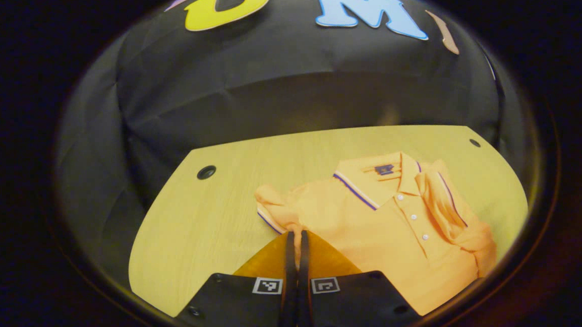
Judging from the image, how far is the small dark label at 384,169 from the pale wood-grain table at 200,232? Roughly is fine. Answer in a sentence.
I'd say 36cm.
What's the distance from my viewpoint to the collar at 357,187? Roughly is fine. Tell me briefly.
Somewhere near 26cm.
Does the spot at 425,222 lie farther from the camera than the small dark label at 384,169? Yes or no?
No
Which is closer: the spot at 319,162, the pale wood-grain table at 200,232? Tell me briefly.
The pale wood-grain table at 200,232.
Can you tell if the spot at 404,108 is more than 20cm away from the camera? Yes or no?
Yes
What's the z-distance of the spot at 279,255 from the camera? Roughly is fine. Tell me briefly.
Maybe 9cm.
